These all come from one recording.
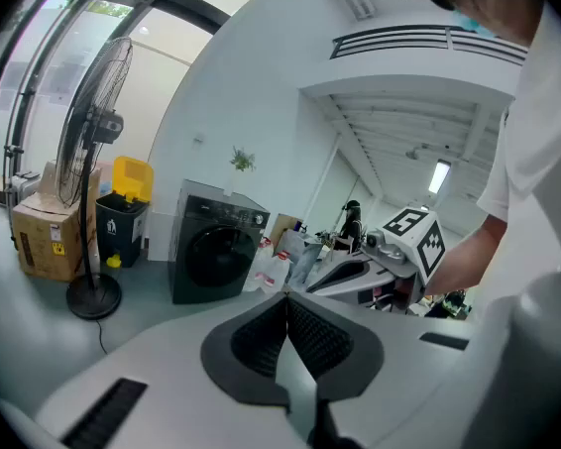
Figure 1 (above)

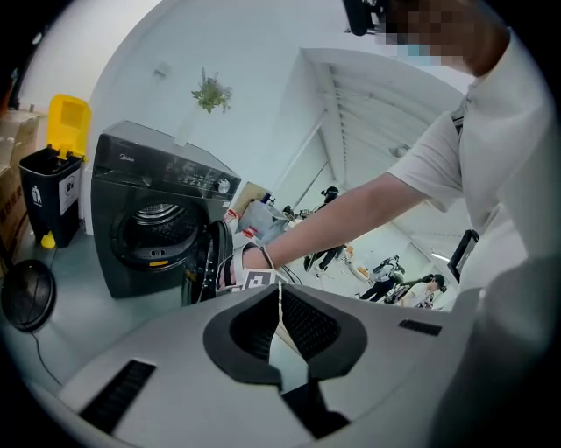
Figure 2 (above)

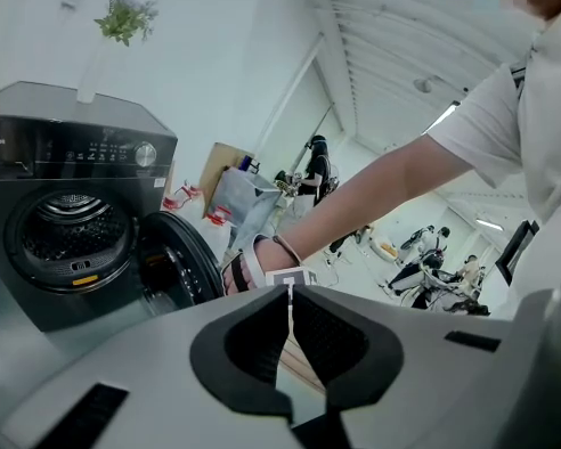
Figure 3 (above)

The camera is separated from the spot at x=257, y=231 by 2.0 meters.
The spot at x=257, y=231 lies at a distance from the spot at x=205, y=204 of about 0.6 meters.
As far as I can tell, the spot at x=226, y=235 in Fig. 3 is 1.1 meters from the camera.
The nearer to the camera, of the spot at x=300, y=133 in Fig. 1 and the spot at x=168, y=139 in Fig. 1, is the spot at x=168, y=139 in Fig. 1.
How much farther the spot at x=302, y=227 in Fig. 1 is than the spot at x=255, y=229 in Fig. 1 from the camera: 1.5 meters.
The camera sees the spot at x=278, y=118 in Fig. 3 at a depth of 1.8 meters.
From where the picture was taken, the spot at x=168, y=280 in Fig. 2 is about 0.6 meters away.
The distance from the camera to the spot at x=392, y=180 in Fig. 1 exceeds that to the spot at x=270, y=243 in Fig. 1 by 1.9 meters.
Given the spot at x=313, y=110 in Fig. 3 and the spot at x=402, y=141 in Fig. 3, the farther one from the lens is the spot at x=402, y=141 in Fig. 3.
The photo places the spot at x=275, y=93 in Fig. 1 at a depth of 1.4 meters.
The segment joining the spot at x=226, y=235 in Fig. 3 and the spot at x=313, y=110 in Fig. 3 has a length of 2.9 meters.
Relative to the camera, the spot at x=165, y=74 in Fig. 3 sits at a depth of 0.7 meters.
